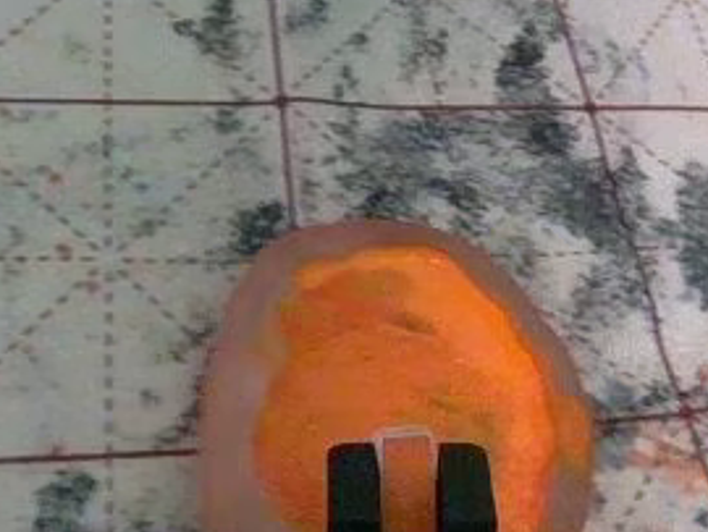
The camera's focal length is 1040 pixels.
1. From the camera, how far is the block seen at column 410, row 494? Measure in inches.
about 6.2in
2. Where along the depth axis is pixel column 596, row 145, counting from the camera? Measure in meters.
about 0.315m
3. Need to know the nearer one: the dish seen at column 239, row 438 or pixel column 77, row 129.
the dish seen at column 239, row 438
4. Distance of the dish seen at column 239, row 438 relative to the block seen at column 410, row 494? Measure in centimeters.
about 8.5cm
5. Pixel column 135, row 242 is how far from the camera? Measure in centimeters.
about 26.8cm
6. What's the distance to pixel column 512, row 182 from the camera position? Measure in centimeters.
about 30.3cm
